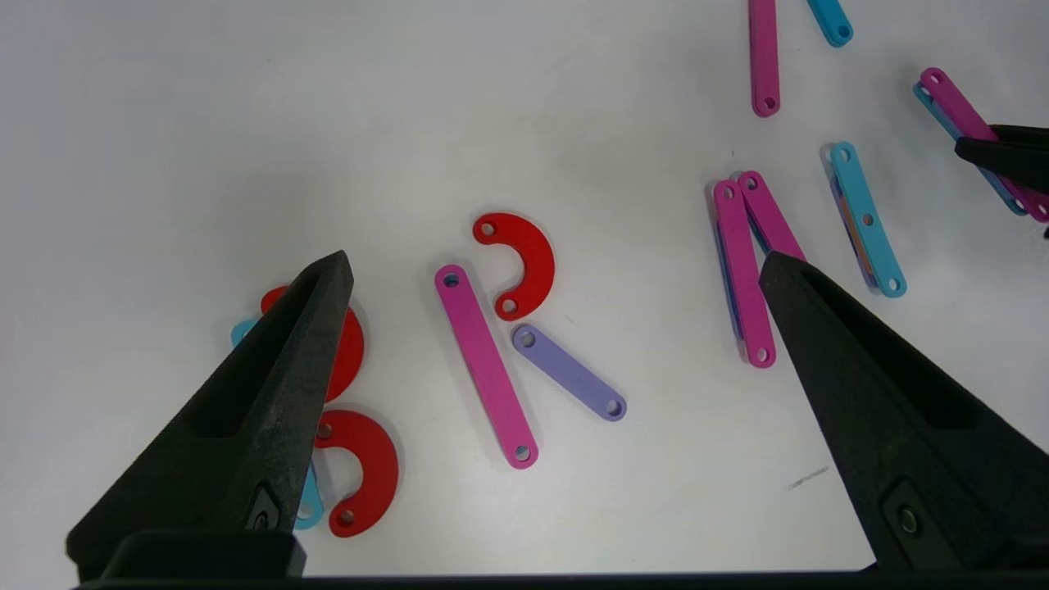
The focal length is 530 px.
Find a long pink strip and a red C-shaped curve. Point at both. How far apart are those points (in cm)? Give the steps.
Long pink strip: pixel (756, 330), depth ≈ 35.3 cm
Red C-shaped curve: pixel (501, 228), depth ≈ 33.6 cm
Gap across the image ≈ 18.2 cm
Depth gap = 35.3 - 33.6 = 1.7 cm
Total distance = √(gap across the image² + depth gap²) = √(18.2² + 1.7²) = 18.3 cm
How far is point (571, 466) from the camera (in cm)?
33.2
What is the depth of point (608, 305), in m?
0.348
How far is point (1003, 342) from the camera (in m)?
0.404
